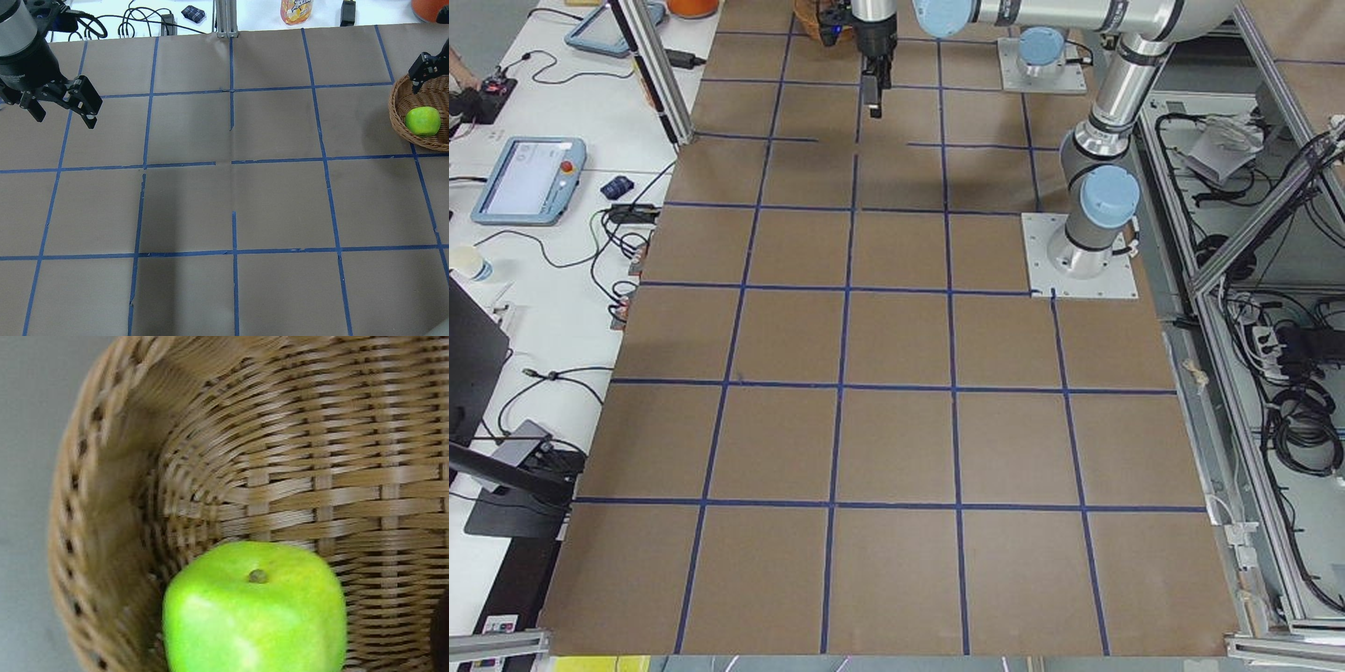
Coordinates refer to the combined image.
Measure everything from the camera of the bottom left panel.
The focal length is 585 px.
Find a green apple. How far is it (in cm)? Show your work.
Pixel: (254, 632)
Edge pixels: (162, 636), (346, 636)
Size in pixels = 346 - 162 = 184 px
Real size ≈ 7.9 cm
Depth = focal length * real size / size in pixels = 585 * 7.9 / 184 = 25.1 cm
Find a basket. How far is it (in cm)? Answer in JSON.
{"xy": [370, 438], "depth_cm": 28.5}
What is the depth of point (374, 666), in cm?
30.8
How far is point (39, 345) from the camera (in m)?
0.28
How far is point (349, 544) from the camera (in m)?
0.30
